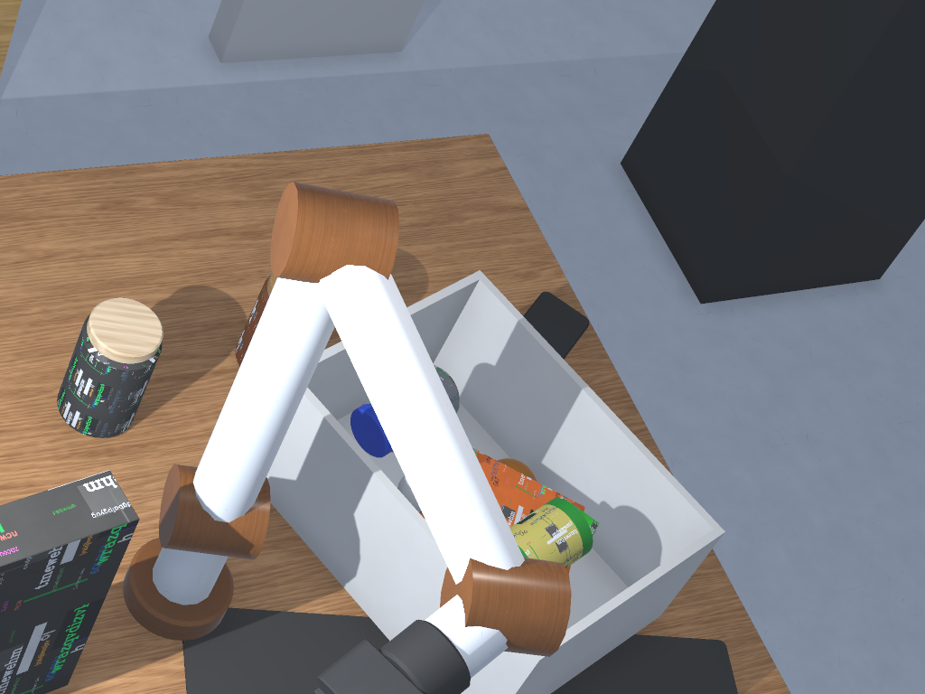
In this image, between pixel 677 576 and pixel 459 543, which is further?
pixel 677 576

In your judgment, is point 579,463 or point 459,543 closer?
point 459,543

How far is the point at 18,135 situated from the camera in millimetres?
3841

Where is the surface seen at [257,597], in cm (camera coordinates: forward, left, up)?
(237.8, 21.3, -26.1)

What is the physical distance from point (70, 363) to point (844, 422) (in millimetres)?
2042

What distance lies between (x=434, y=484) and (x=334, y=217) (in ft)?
0.792

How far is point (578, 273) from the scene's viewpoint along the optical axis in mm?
4107

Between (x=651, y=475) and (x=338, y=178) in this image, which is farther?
(x=338, y=178)

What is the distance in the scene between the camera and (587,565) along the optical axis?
100.48 inches

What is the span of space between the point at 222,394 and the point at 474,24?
6.709ft

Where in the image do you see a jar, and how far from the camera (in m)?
(110, 368), 2.338 m

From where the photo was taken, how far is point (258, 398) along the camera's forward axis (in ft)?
6.774

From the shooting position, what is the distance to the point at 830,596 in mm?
3835

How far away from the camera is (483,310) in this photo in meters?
2.547

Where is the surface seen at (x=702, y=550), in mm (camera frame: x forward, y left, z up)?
(2414, -253, -215)

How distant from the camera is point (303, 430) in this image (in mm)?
2365

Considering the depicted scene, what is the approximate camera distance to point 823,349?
4.209m

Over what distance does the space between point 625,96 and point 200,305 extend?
2013 mm
